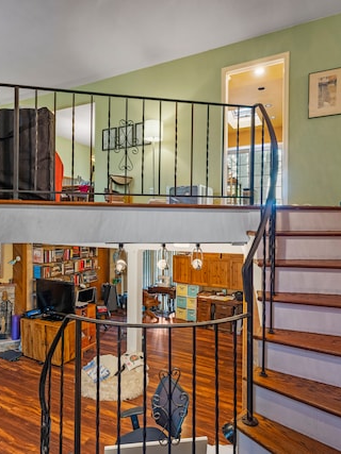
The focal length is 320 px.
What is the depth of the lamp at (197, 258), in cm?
472.5
